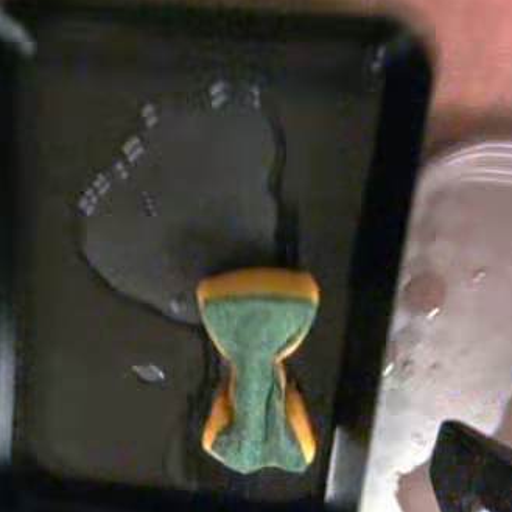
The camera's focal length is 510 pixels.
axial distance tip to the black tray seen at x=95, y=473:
12.9cm
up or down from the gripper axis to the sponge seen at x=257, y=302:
down
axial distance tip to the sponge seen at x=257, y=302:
11.8cm
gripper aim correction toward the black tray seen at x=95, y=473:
left: 5.1cm, down: 14.9cm
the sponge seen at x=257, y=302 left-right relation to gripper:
right
